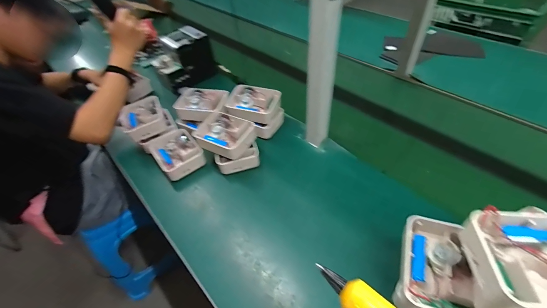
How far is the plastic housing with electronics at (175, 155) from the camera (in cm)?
68.9
